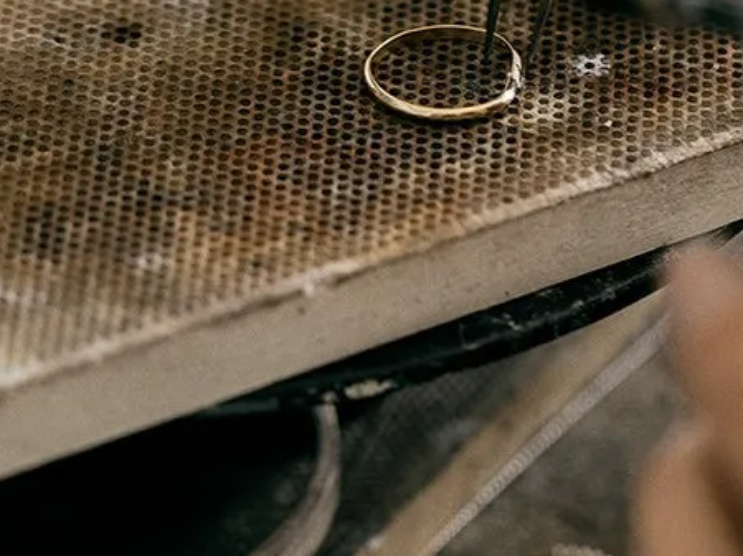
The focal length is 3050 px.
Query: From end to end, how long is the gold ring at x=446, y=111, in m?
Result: Around 0.019m.
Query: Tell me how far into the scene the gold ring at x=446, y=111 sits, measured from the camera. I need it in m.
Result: Around 0.361m.
